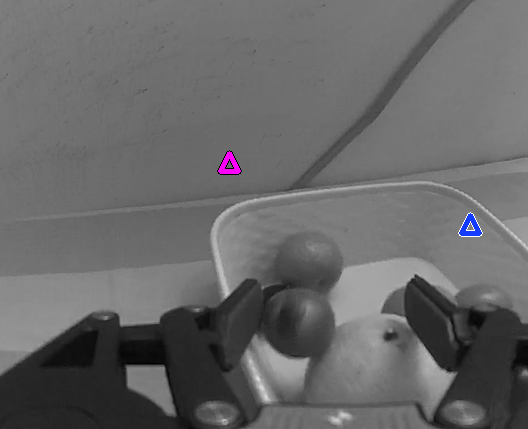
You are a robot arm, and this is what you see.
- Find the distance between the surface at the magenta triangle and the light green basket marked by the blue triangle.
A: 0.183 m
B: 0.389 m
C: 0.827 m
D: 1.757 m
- A
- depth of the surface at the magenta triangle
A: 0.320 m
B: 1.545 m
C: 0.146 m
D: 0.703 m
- A
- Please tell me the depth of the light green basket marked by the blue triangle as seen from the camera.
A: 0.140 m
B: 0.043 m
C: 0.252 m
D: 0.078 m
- C
